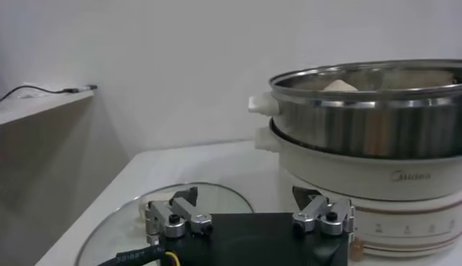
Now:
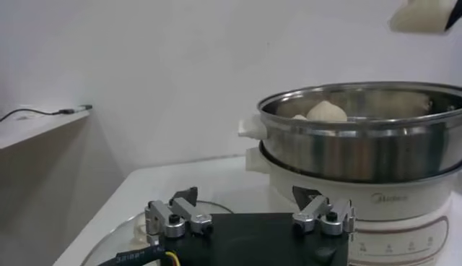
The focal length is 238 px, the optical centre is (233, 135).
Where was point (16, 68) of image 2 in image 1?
[20, 45]
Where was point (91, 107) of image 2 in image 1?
[96, 87]
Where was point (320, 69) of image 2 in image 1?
[333, 50]
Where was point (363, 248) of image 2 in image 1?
[379, 229]
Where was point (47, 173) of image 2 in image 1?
[53, 153]
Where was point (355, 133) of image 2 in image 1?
[374, 104]
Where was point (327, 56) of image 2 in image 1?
[341, 36]
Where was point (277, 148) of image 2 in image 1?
[289, 123]
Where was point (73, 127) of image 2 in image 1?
[79, 107]
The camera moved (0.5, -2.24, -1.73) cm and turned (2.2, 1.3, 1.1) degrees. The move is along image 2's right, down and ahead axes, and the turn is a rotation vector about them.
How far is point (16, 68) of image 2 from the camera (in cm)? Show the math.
In image 1: (20, 45)
Lens distortion: small
Without the rotation = (20, 45) rotated by (-2.2, -1.3, -1.1) degrees = (11, 58)
Disparity in y = 58 - 68 = -10 px
Pixels from centre = 58 - 135 = -77 px
Depth = (focal length * move down - pixels from centre * move ahead) / disparity = (238 * (-2.24) - (-77) * (-1.73)) / (-10) = (-533.12 - 133.21) / (-10) = -666.33 / (-10) = 66.6 cm
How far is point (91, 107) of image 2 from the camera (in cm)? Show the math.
In image 1: (96, 87)
Lens distortion: small
Without the rotation = (96, 87) rotated by (-2.2, -1.3, -1.1) degrees = (89, 99)
Disparity in y = 99 - 107 = -8 px, too small to triangulate
Depth: about 69.9 cm
